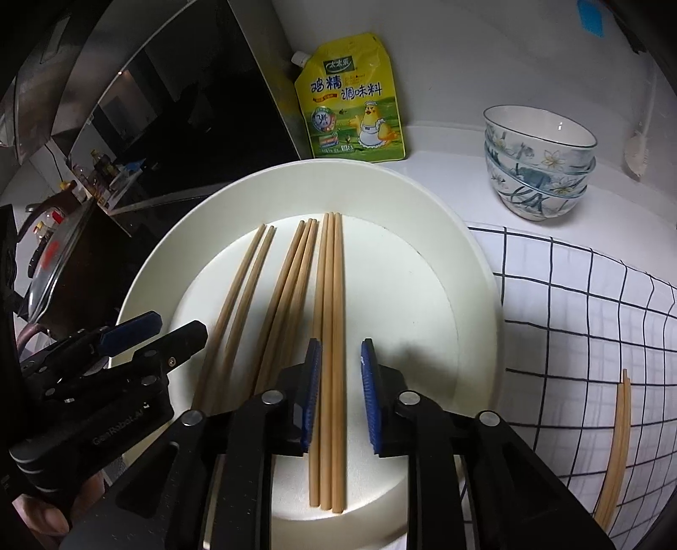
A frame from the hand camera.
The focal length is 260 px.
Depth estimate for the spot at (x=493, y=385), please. about 91 mm
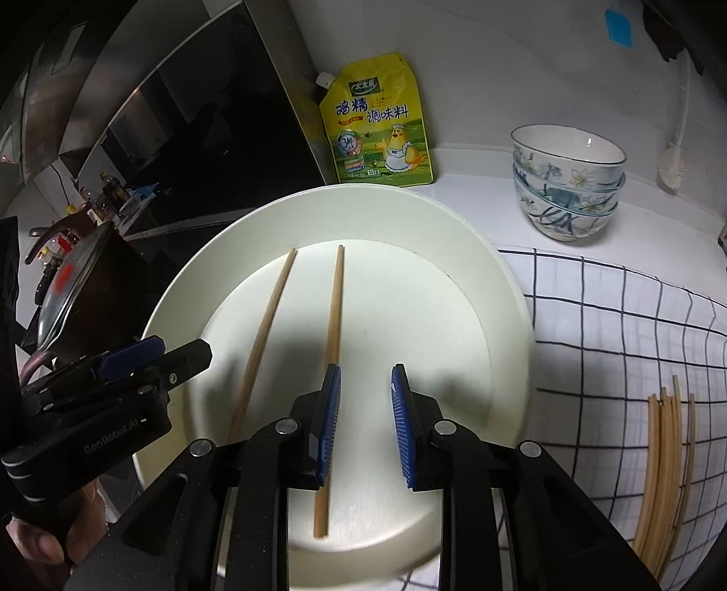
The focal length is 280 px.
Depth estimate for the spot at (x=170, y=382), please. about 112 mm
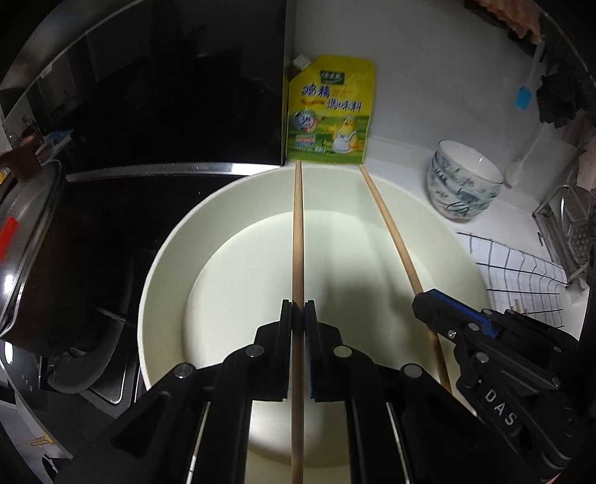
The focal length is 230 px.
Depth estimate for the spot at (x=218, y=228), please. about 210 mm
